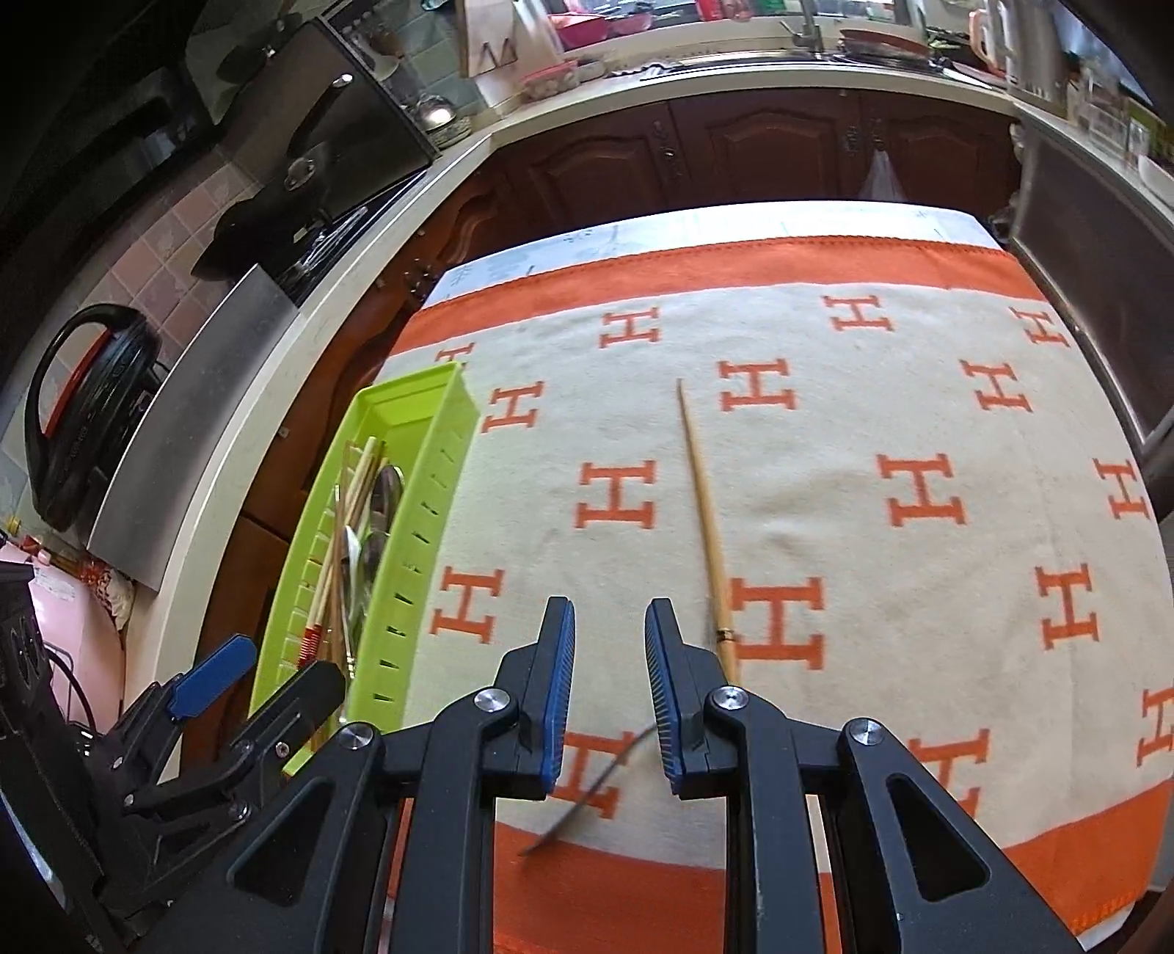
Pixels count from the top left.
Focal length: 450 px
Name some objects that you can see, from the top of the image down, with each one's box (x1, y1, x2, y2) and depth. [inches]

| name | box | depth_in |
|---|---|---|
| clear plastic bag | [860, 149, 907, 203] | 23.1 |
| green plastic basket | [250, 363, 478, 732] | 13.9 |
| wooden chopstick | [677, 379, 741, 685] | 7.7 |
| wooden chopstick | [310, 465, 351, 751] | 10.2 |
| metal spoon | [343, 525, 362, 634] | 10.4 |

